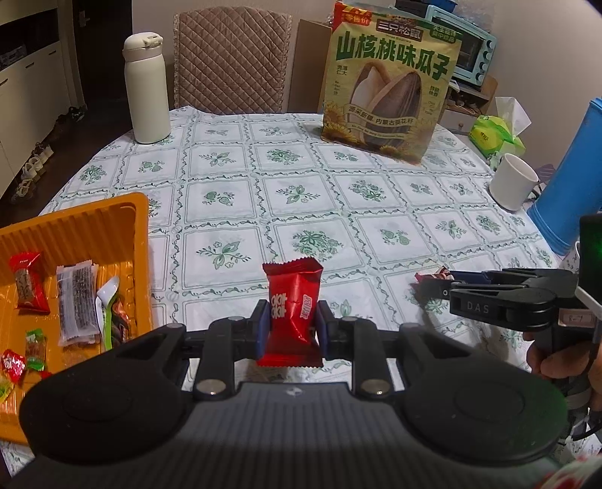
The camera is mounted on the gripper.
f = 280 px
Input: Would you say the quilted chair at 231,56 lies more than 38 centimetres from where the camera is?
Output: yes
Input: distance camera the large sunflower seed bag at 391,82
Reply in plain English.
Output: It's 35.4 centimetres away.
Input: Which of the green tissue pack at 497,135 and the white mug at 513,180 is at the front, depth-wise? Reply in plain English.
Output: That would be the white mug.
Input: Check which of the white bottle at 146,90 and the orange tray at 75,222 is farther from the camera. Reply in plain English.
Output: It's the white bottle.
